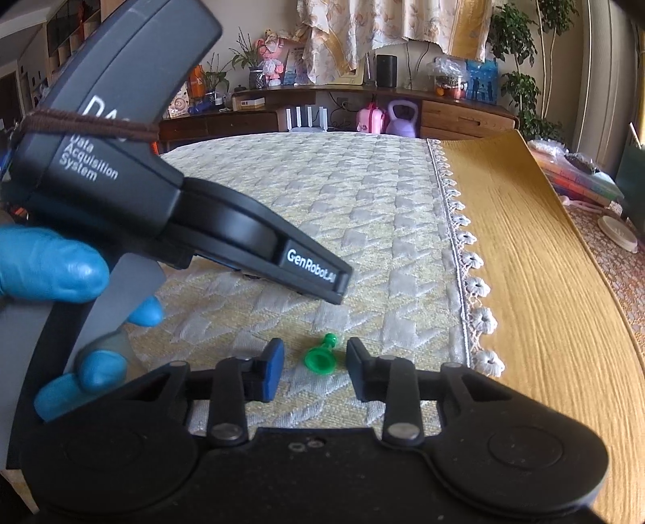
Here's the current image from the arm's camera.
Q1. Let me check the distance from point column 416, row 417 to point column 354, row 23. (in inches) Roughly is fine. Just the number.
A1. 76

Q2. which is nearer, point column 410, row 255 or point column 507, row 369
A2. point column 507, row 369

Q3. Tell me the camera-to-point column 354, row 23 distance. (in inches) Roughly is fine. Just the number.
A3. 50

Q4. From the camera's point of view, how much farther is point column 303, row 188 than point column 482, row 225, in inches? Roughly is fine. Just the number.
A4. 3

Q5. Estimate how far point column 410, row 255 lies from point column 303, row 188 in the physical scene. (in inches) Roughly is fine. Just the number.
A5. 6

